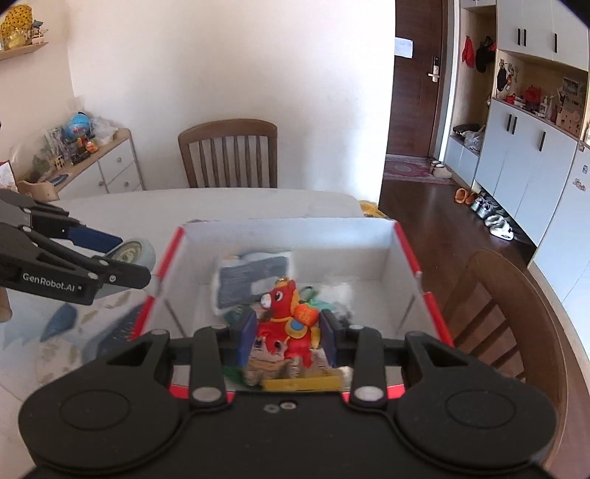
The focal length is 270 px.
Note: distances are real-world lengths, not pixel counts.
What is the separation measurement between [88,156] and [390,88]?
4.526ft

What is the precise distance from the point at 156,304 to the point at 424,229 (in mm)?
1882

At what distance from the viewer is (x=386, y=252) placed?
35.6 centimetres

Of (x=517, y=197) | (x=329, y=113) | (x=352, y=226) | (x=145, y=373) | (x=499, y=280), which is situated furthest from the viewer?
(x=517, y=197)

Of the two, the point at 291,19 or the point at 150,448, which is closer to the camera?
the point at 150,448

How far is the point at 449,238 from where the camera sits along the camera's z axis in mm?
1685

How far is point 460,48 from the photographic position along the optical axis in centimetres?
172.1

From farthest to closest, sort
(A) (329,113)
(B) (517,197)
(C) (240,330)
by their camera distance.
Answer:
(B) (517,197)
(A) (329,113)
(C) (240,330)

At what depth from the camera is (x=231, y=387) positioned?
10.74 inches

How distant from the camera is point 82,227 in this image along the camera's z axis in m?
0.183

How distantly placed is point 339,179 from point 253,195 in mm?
824

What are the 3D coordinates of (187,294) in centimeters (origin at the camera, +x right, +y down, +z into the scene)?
(-13.0, 5.5, 33.6)

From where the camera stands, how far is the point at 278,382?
0.228m

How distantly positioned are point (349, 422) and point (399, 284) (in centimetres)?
28.9

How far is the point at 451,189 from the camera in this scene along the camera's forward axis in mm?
2259

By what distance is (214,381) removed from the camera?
62mm

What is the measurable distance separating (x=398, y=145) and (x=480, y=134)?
962 mm

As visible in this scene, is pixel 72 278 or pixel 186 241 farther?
pixel 186 241

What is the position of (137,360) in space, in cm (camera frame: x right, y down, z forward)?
(-5.0, 3.6, 7.6)

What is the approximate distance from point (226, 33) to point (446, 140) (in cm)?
247.9

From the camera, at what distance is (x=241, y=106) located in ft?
3.587

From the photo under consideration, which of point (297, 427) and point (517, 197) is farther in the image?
point (517, 197)

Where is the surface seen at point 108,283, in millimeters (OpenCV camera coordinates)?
(-109, 19, 140)
